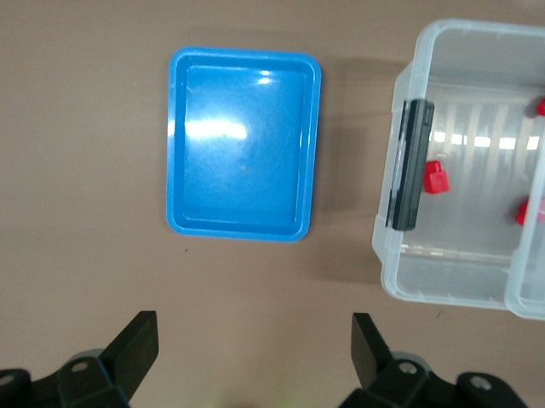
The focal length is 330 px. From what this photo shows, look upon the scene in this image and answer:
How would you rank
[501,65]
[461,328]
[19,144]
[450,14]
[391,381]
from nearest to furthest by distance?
1. [391,381]
2. [501,65]
3. [450,14]
4. [19,144]
5. [461,328]

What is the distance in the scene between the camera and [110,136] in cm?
61.5

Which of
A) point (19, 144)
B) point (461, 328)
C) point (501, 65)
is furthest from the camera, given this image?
point (461, 328)

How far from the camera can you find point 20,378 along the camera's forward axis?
100 millimetres

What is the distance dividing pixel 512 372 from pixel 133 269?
0.803 meters

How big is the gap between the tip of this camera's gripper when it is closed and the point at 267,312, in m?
0.522

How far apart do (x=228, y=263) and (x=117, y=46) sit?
44.9cm

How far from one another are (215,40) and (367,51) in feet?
0.890

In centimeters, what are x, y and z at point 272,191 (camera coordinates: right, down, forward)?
(-0.4, -3.0, 62.6)

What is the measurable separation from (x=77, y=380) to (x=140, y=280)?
604 millimetres

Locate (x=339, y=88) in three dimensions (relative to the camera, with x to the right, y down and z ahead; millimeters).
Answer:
(116, -215, 596)

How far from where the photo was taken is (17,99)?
0.607 m

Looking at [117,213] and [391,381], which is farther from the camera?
[117,213]

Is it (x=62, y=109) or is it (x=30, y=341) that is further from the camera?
(x=30, y=341)

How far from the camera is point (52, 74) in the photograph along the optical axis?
599mm

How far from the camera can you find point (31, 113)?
610 millimetres

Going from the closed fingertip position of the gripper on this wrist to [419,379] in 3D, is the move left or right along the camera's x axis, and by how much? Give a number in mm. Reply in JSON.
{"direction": "right", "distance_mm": 54}

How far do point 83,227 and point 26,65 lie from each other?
311 millimetres

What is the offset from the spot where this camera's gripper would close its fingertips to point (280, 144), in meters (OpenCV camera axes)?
(0.020, -0.179, 0.448)

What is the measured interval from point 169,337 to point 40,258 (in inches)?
11.89

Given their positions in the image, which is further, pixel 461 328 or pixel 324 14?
pixel 461 328

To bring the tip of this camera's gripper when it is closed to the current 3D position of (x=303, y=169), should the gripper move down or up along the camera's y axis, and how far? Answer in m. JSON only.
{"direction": "up", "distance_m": 0.131}

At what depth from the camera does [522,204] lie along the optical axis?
24.35 inches

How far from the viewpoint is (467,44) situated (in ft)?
1.501

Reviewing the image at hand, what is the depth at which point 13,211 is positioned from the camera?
640 mm

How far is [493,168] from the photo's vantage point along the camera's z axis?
2.002 feet

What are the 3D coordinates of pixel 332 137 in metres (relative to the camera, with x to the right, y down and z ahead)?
(0.106, -0.130, 0.609)
